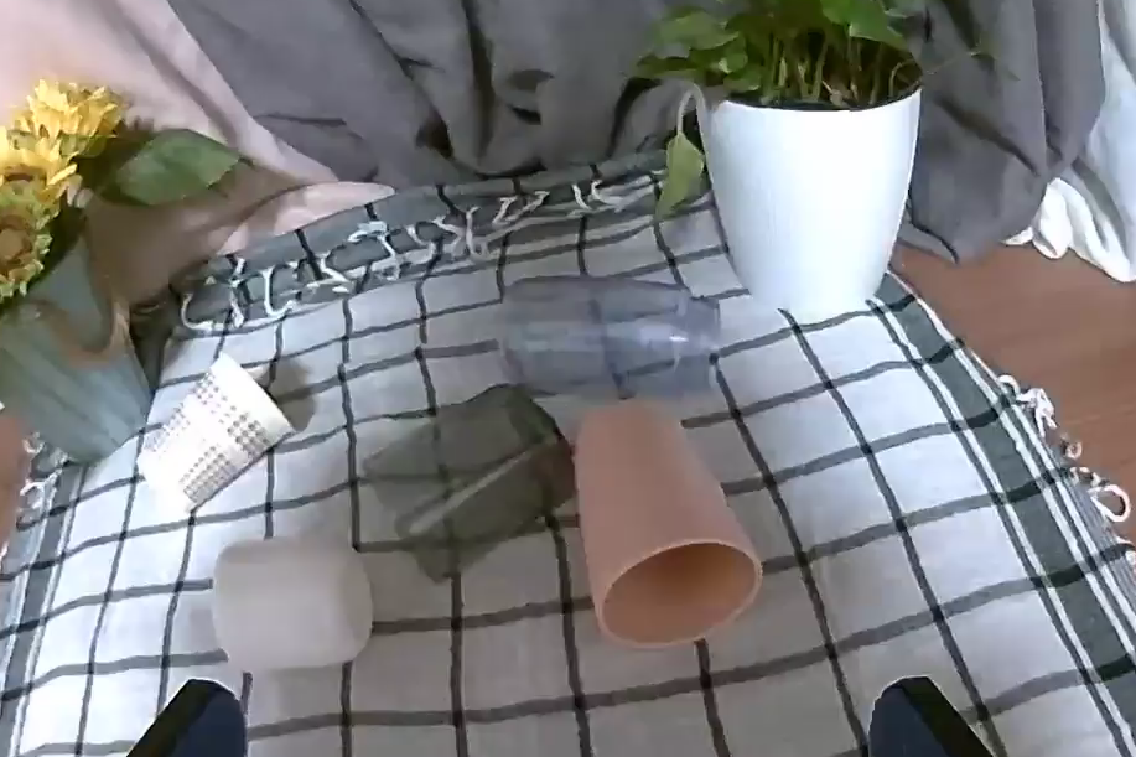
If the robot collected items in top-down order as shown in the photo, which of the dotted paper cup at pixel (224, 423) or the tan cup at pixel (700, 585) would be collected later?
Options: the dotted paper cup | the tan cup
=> the tan cup
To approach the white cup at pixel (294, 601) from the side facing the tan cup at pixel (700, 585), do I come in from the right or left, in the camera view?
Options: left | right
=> right
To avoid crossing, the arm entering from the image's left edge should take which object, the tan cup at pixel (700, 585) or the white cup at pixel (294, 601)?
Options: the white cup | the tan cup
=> the white cup
